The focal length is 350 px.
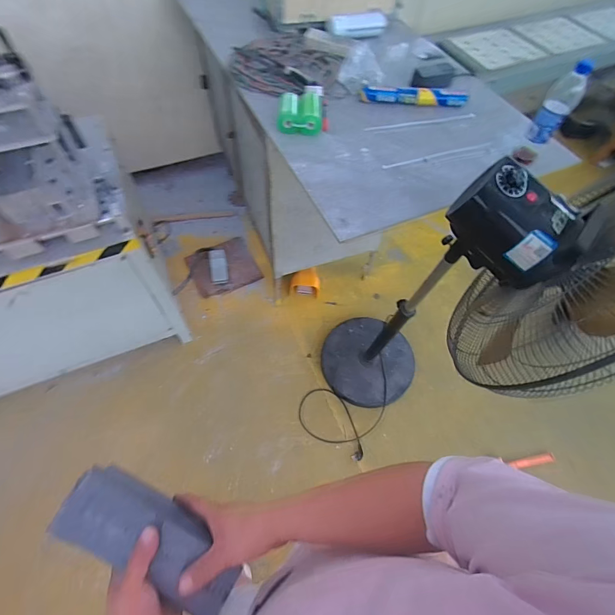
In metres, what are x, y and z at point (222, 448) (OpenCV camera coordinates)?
(-0.344, 0.571, 1.408)

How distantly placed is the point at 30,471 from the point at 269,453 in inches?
35.89

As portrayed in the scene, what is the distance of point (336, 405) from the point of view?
60.01 inches

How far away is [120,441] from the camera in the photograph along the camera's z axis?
52.59 inches

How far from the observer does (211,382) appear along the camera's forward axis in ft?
5.015

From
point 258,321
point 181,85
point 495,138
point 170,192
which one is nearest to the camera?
point 495,138

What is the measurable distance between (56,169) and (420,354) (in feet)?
4.970

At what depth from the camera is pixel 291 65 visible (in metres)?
1.056

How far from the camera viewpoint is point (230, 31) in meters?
1.272

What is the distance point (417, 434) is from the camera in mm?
1469

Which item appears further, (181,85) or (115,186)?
(181,85)

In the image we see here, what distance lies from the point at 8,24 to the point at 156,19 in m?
0.583

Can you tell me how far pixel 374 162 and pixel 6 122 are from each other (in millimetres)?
854

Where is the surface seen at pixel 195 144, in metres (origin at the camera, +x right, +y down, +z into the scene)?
(-0.652, -0.950, 2.027)

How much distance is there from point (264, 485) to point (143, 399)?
1.981ft

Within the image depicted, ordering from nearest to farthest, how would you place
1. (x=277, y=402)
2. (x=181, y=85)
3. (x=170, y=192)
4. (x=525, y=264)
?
(x=525, y=264) → (x=277, y=402) → (x=181, y=85) → (x=170, y=192)

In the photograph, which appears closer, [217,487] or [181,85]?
[217,487]

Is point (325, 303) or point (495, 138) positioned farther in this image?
point (325, 303)

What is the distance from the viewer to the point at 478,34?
157.5 cm

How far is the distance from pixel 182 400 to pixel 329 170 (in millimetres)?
1102

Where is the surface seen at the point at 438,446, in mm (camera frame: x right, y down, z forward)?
(538, 571, 1435)

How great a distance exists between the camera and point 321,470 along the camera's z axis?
1.393 metres

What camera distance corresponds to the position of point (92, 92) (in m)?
1.620
